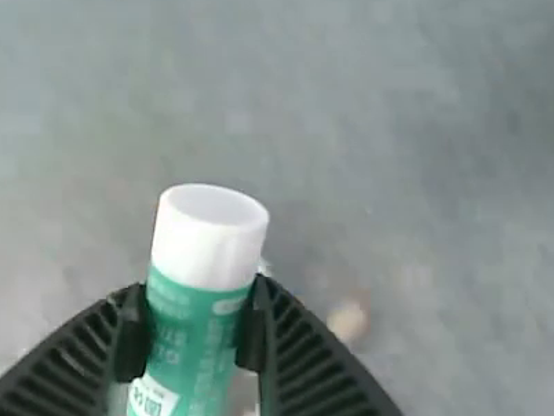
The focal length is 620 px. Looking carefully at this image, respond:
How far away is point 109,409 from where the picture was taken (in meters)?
0.099

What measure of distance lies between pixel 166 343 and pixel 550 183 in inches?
9.23

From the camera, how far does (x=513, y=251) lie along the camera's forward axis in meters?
0.301

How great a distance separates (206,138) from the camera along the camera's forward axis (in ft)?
1.248

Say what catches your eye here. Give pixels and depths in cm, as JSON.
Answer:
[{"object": "glue stick", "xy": [204, 232], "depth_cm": 12.0}]

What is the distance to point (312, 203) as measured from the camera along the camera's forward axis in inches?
13.53

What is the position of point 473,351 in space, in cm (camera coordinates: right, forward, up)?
(9.0, 29.8, -6.7)

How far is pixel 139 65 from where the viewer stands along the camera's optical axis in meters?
0.420

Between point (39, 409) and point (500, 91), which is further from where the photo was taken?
point (500, 91)

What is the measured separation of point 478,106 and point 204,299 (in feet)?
0.792

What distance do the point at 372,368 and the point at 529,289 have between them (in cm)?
8.2

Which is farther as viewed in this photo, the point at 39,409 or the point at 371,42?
the point at 371,42

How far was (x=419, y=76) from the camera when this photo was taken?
339 mm

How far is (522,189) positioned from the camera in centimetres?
30.6

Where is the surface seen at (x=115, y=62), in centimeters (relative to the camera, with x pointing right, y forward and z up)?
(-11.4, 42.9, 10.2)

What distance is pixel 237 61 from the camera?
15.23 inches

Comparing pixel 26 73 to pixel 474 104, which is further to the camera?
pixel 26 73

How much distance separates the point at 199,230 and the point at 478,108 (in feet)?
0.788
